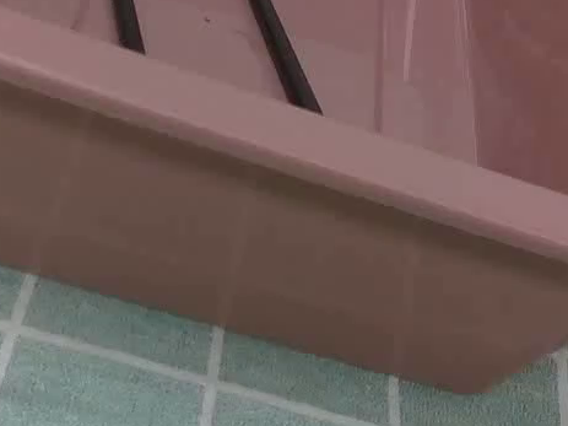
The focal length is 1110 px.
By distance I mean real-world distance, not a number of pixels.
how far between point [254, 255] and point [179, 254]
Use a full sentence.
The direct distance between point [254, 255] and point [179, 254] works out to 1.7 centimeters.
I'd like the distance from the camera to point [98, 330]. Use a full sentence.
The depth of point [98, 330] is 25.8 centimeters.
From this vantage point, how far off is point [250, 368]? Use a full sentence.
From the lens, point [250, 368] is about 26.6 centimeters away.
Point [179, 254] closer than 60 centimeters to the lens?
yep
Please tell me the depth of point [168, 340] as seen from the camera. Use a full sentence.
Point [168, 340] appears at a camera distance of 26.3 centimeters.
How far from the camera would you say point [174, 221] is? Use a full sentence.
From where the picture was taken, point [174, 221] is about 23.0 centimeters away.
